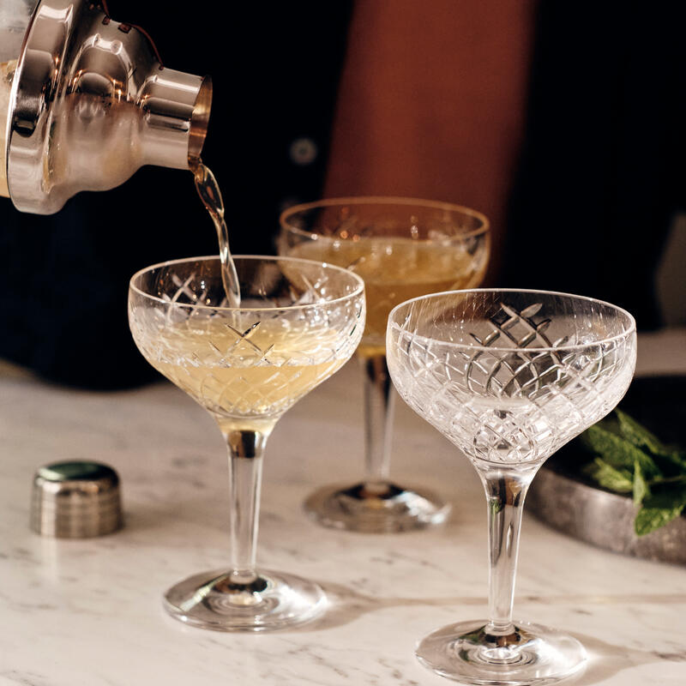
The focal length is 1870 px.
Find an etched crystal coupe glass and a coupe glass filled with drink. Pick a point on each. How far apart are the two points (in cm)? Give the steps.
Etched crystal coupe glass: at (507, 436), depth ≈ 68.3 cm
Coupe glass filled with drink: at (244, 398), depth ≈ 73.5 cm
Difference across the image ≈ 9.9 cm
Depth difference = 73.5 − 68.3 = 5.2 cm
Total distance = √(difference across the image² + depth difference²) = √(9.9² + 5.2²) = 11.2 cm
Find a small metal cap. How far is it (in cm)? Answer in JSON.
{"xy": [75, 500], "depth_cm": 82.0}
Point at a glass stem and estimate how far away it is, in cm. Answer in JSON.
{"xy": [503, 544], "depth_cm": 71.1}
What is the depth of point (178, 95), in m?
0.731
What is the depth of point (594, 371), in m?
0.676
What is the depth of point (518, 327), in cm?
73.0
